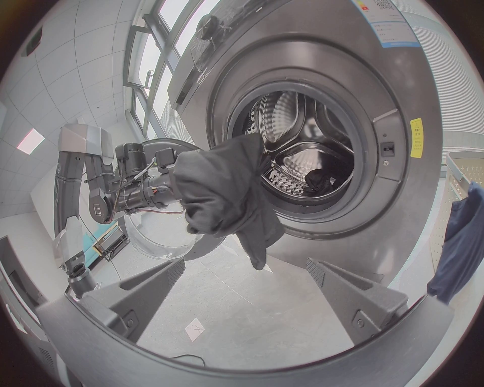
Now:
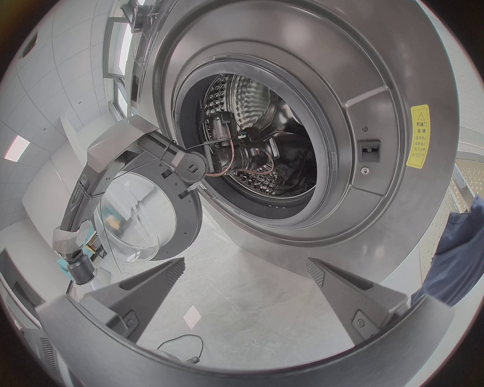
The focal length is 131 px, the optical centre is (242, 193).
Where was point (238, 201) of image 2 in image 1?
[273, 201]
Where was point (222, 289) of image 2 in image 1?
[244, 293]
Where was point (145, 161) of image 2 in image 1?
hidden
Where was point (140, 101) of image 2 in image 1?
[185, 104]
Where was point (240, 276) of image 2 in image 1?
[263, 279]
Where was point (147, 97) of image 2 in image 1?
[196, 101]
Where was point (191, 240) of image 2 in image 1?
[220, 240]
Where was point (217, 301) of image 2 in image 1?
[239, 305]
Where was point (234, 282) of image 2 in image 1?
[256, 286]
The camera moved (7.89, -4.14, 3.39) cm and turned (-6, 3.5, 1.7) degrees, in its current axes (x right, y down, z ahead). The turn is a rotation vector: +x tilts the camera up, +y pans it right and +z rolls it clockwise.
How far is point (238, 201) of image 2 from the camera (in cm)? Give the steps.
Match in image 1: (273, 201)
Lens distortion: small
Corrected for the turn = (273, 201) rotated by (6, -3.5, -1.7) degrees = (265, 186)
Disparity in x = 265 - 238 = 27 px
Pixels from centre = 265 - 242 = 23 px
Depth = (focal length · move right - pixels from centre · move ahead) / disparity = (131 · 7.89 - 23 · 3.39) / 27 = (1033.59 - 77.97) / 27 = 955.62 / 27 = 35.4 cm
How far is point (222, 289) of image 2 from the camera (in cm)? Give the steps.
Match in image 1: (244, 293)
Lens distortion: too large to triangulate
Depth ≈ 49.4 cm
